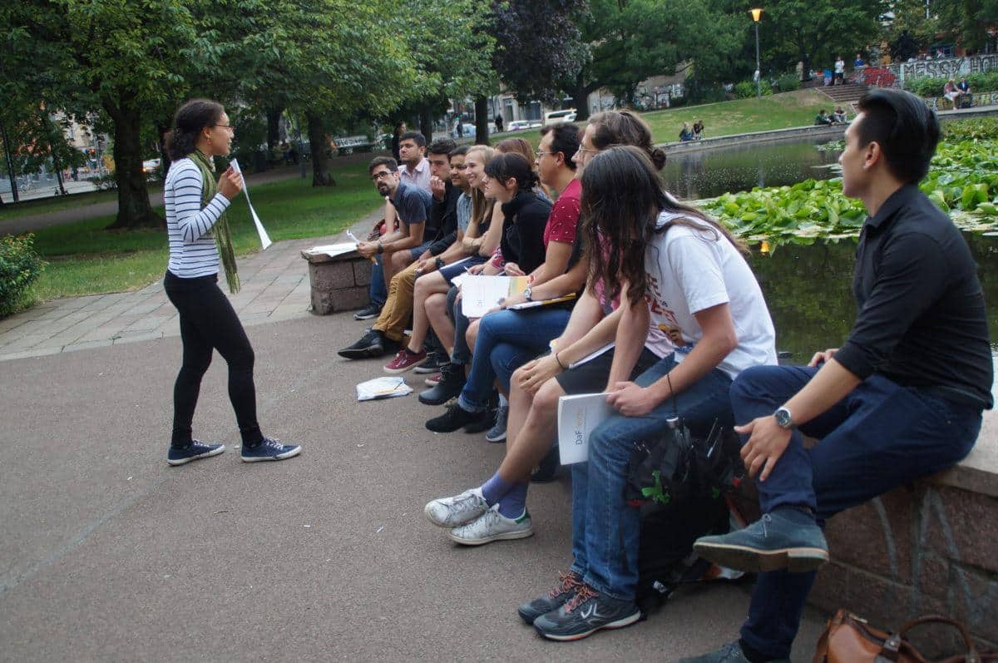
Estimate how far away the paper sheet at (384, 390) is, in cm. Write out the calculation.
Endpoints: (356, 396), (412, 388)
Actual size ≈ 32.8 cm
Size in pixels = √((412 − 356)² + (396 − 388)²) = 57 px
Focal length ≈ 1000 px
Depth = focal length × actual size ÷ size in pixels = 1000 × 32.8 ÷ 57 = 575.4 cm
